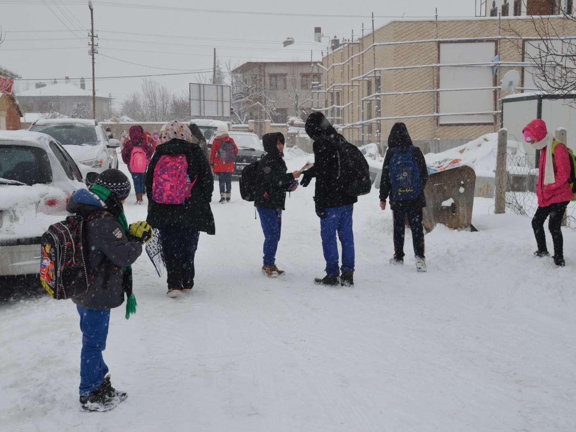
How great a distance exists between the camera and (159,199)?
571 cm

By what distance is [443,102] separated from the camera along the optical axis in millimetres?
23351

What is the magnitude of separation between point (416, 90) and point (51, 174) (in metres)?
20.2

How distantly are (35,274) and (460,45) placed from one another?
22.0m

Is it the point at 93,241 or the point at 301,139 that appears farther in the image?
the point at 301,139

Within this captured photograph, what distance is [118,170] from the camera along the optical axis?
3.66m

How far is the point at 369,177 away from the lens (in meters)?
6.26

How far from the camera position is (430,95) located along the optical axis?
23499 mm

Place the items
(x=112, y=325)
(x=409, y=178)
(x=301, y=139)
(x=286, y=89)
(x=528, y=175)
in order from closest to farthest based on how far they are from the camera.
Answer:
(x=112, y=325)
(x=409, y=178)
(x=528, y=175)
(x=301, y=139)
(x=286, y=89)

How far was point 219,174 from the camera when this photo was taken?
44.8 feet

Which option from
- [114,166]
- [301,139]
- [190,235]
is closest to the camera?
[190,235]

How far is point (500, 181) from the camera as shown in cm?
926

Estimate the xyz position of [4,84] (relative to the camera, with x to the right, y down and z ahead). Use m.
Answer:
(-8.78, -4.07, 16.96)

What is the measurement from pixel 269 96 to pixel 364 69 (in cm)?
3846

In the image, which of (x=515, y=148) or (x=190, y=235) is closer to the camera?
(x=190, y=235)

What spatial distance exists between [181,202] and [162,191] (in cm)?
22

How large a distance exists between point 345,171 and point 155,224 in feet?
7.00

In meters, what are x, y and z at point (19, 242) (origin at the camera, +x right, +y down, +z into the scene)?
(-2.49, 0.25, 5.09)

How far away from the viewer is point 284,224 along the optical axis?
10.7m

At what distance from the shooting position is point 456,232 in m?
8.50

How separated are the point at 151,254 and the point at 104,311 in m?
2.57

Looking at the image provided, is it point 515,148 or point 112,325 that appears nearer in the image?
point 112,325

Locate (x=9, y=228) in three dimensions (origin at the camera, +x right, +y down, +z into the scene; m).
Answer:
(-2.58, 0.12, 5.09)
